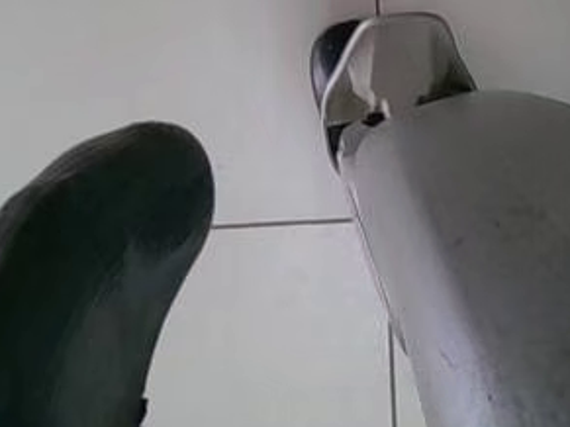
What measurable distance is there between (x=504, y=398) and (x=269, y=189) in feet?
1.67

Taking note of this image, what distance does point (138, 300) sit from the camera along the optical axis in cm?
8.4

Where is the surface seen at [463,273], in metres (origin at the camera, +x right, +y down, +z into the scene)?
(0.030, 0.010, 0.132)

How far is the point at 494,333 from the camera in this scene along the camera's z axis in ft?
0.38

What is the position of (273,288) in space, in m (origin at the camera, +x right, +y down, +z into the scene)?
(-0.008, 0.060, 0.661)

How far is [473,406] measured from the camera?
0.11m

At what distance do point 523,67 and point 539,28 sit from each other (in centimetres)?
3.1

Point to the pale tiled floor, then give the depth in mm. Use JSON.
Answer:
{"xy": [100, 2], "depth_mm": 582}

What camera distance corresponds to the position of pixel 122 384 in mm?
81

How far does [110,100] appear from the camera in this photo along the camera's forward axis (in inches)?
23.76

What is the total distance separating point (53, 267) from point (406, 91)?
0.24 m

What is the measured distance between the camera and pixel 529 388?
0.11m

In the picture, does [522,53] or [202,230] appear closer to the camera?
[202,230]

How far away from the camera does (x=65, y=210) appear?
7.7 cm

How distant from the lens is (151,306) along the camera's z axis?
0.289 feet

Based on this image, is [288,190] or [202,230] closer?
[202,230]

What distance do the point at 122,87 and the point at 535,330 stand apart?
522mm
